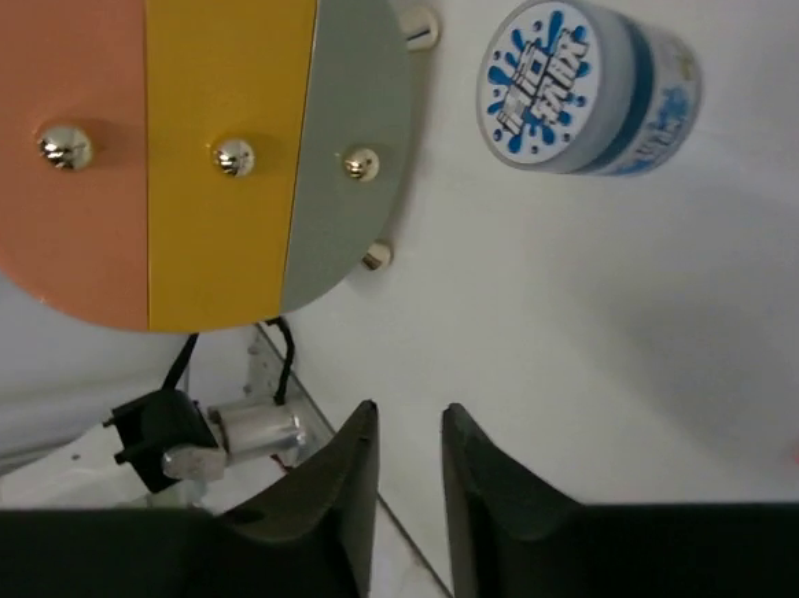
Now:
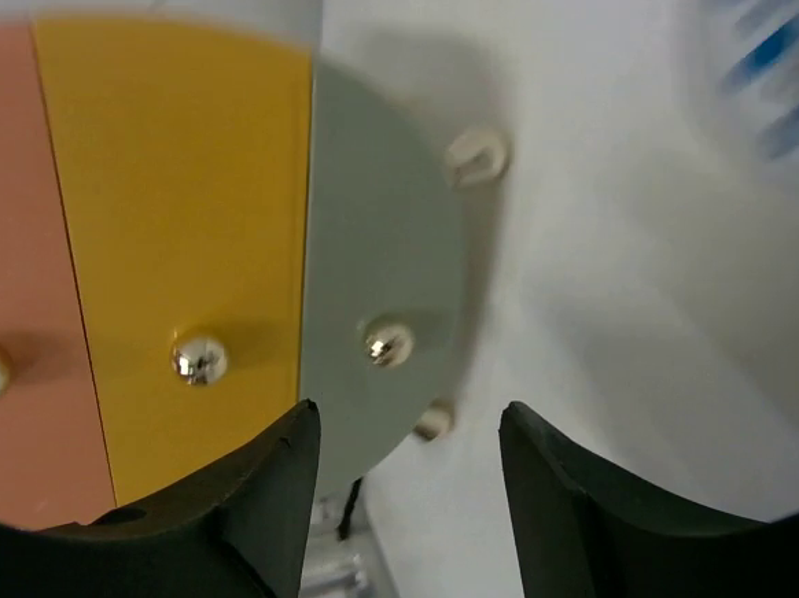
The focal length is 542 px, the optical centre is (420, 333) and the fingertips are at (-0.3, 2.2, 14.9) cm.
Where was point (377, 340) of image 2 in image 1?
[355, 159]
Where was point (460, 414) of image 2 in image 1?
[397, 250]
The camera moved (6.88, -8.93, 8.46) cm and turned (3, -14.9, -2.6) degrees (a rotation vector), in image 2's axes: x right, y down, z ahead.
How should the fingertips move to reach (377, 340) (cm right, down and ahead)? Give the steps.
Match in image 1: (355, 159)
Lens distortion: small
Corrected for the turn = (355, 159) rotated by (-3, 14.9, 2.6) degrees = (504, 190)
Parallax in y = 190 - 340 = -150 px
Pixels from centre = 190 - 333 = -143 px
Depth = (focal length · move down - pixels from centre · move ahead) / parallax = (542 · (-8.93) - (-143) · 8.46) / (-150) = (-4840.06 - (-1209.78)) / (-150) = -3630.28 / (-150) = 24.2 cm
Right of the camera = (x - centre x) · depth / focal length = (377 - 420) · 24.2 / 542 = -1.9 cm
Down from the camera = (y - centre y) · depth / focal length = (340 - 333) · 24.2 / 542 = 0.3 cm
From the fingertips = (right, down, depth) - fingertips = (-1.9, 0.3, 24.2) - (-0.3, 2.2, 14.9) = (-1.6, -1.9, 9.3) cm
Would closing now pinch that exact spot? no
